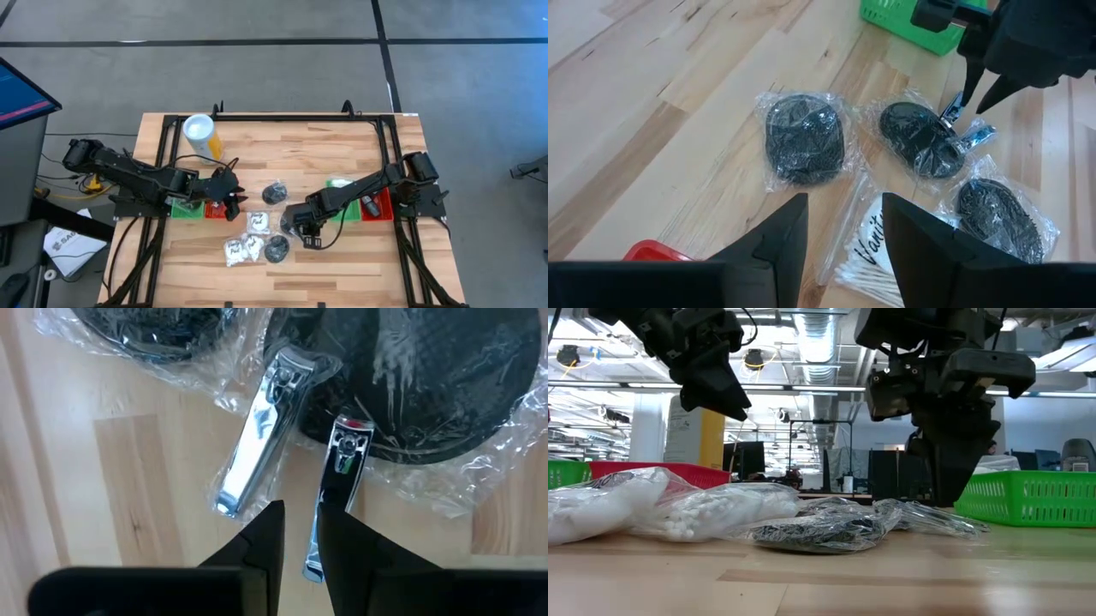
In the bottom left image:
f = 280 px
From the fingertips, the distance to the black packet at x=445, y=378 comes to 7.1 cm.
